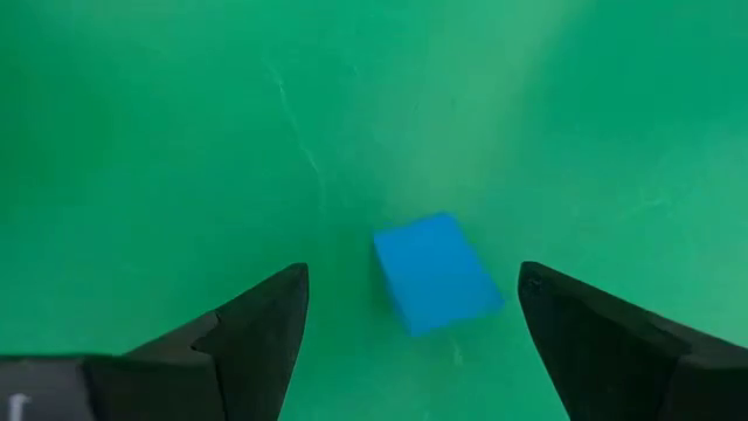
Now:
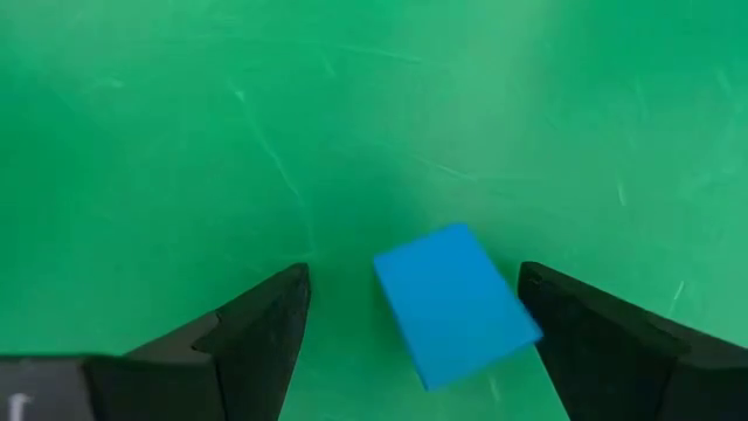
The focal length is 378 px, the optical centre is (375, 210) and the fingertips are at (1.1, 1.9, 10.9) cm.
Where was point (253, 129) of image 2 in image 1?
[288, 118]
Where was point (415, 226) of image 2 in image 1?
[413, 215]
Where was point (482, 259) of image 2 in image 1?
[464, 242]
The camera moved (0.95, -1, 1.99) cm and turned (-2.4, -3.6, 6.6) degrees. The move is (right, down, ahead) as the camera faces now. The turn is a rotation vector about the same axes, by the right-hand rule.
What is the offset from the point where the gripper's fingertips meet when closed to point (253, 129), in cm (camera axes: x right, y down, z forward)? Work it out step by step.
Match in image 1: (288, 118)
Lens distortion: small
With the camera's turn undone = (288, 118) rotated by (2.4, 3.6, -6.6) degrees = (301, 112)
Parallax in x = 301 - 253 = 48 px
Pixels from centre = 301 - 375 = -74 px
Depth = (focal length * move right - pixels from centre * move ahead) / parallax = (378 * 0.95 - (-74) * 1.99) / 48 = (359.1 - (-147.26)) / 48 = 506.36 / 48 = 10.5 cm
Right of the camera = (x - centre x) * depth / focal length = (253 - 375) * 10.5 / 378 = -3.4 cm
Down from the camera = (y - centre y) * depth / focal length = (129 - 210) * 10.5 / 378 = -2.2 cm
Offset = (right, down, depth) - fingertips = (-3.4, -2.2, 10.5) - (1.1, 1.9, 10.9) = (-4.5, -4.1, -0.4) cm
Would closing now pinch that exact spot? no
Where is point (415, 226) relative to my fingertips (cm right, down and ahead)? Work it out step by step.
Match in image 1: (413, 215)
Lens distortion: small
With the camera's turn undone = (413, 215) rotated by (2.4, 3.6, -6.6) degrees = (437, 193)
Parallax in y = 193 - 226 = -33 px
Pixels from centre = 193 - 210 = -17 px
Depth = (focal length * move down - pixels from centre * move ahead) / parallax = (378 * (-1) - (-17) * 1.99) / (-33) = (-378 - (-33.83)) / (-33) = -344.17 / (-33) = 10.4 cm
Right of the camera = (x - centre x) * depth / focal length = (415 - 375) * 10.4 / 378 = 1.1 cm
Down from the camera = (y - centre y) * depth / focal length = (226 - 210) * 10.4 / 378 = 0.4 cm
Offset = (right, down, depth) - fingertips = (1.1, 0.4, 10.4) - (1.1, 1.9, 10.9) = (0.0, -1.5, -0.5) cm
Would closing now pinch that exact spot? maybe
